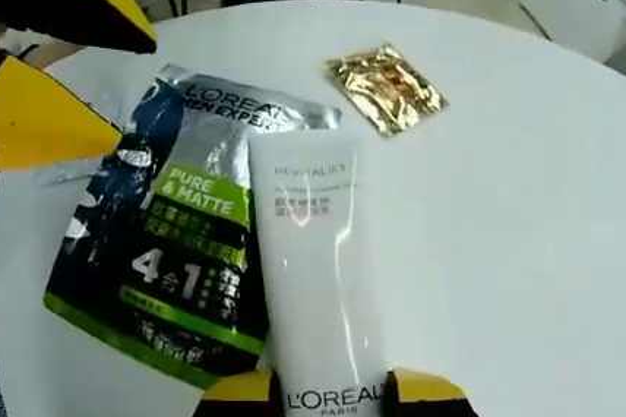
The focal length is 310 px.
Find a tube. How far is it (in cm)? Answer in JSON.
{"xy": [328, 359], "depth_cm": 10.7}
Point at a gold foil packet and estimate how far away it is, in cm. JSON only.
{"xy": [378, 78], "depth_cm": 17.9}
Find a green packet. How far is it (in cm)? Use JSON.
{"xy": [155, 272], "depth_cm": 12.5}
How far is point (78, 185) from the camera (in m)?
0.130
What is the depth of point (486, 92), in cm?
20.0
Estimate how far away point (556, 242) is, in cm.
17.5
